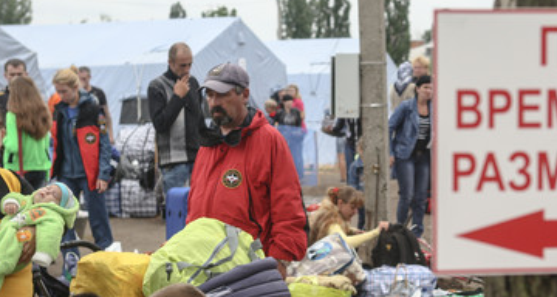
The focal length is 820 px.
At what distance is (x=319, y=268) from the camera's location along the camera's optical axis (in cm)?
543

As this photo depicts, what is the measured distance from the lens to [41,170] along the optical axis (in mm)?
6982

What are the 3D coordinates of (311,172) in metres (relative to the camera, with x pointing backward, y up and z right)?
(-18.10, -0.53, 0.74)

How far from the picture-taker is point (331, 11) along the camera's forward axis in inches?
2092

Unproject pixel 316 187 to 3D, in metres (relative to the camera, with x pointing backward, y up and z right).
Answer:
(-16.70, -0.81, 0.78)

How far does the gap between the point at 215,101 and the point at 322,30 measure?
163 feet

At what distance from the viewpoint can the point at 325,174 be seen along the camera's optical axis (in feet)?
68.2

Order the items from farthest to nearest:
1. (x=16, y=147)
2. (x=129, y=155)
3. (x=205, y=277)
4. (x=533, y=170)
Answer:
(x=129, y=155)
(x=16, y=147)
(x=205, y=277)
(x=533, y=170)

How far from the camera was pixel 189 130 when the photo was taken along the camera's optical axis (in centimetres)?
669

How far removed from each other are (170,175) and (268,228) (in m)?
2.73

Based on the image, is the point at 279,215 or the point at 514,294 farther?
the point at 279,215

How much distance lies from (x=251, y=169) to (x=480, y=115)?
2.87m

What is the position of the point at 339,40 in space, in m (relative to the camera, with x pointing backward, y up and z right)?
(-25.51, 3.35, 1.91)

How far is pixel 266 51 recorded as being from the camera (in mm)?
19003

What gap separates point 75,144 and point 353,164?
3772 millimetres

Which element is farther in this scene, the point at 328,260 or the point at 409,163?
the point at 409,163

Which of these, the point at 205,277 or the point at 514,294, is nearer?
the point at 514,294

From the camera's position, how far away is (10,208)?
364 cm

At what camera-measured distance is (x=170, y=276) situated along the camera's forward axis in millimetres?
3759

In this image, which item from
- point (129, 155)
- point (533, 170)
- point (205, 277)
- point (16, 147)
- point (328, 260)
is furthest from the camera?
point (129, 155)

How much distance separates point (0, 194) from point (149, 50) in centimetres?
1384

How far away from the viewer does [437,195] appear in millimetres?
1407

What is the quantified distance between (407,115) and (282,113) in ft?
20.4
